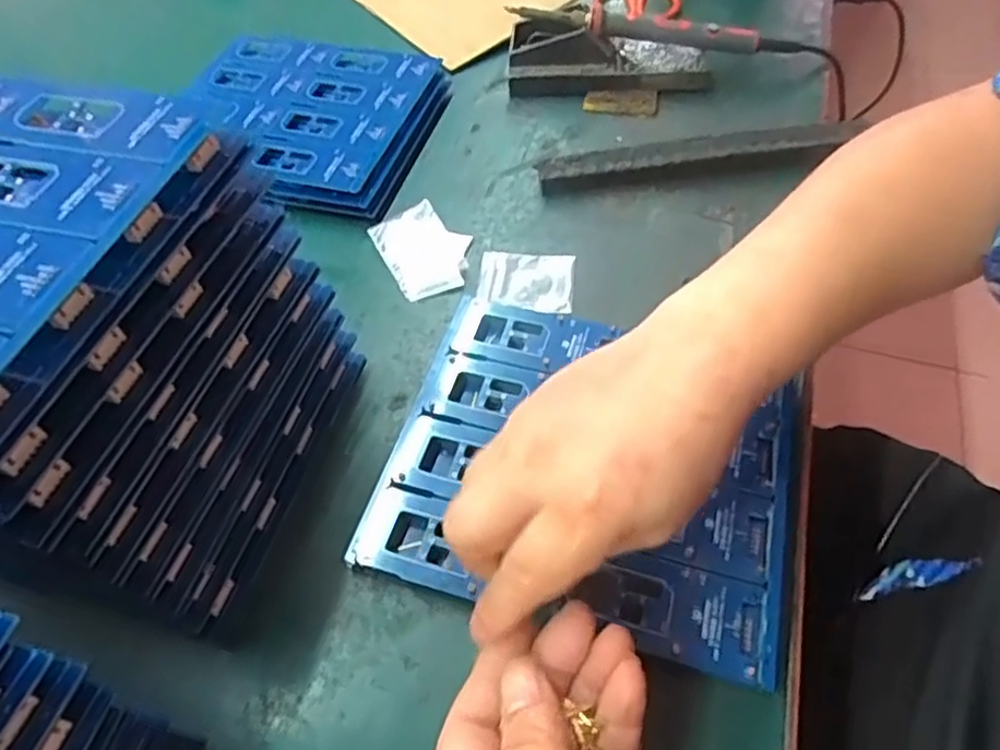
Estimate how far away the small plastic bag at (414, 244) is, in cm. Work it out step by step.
Edges: (408, 208), (452, 291)
Actual span ≈ 6.1 cm
Span in the image = √((452 − 408)² + (291 − 208)²) = 94 px
Focal length ≈ 700 px
Distance = focal length × actual span ÷ span in the image = 700 × 6.1 ÷ 94 = 45.4 cm
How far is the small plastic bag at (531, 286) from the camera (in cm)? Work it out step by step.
Edges: (478, 279), (572, 286)
Actual span ≈ 6.0 cm
Span in the image = √((572 − 478)² + (286 − 279)²) = 94 px
Distance = focal length × actual span ÷ span in the image = 700 × 6.0 ÷ 94 = 44.7 cm
